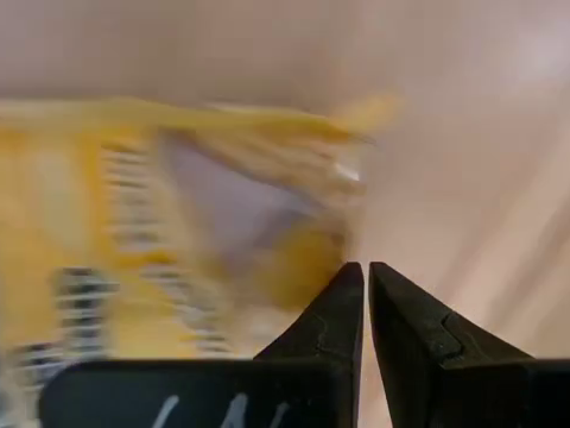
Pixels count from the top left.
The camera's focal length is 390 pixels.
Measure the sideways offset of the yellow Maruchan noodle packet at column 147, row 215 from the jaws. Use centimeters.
5.9 centimeters left
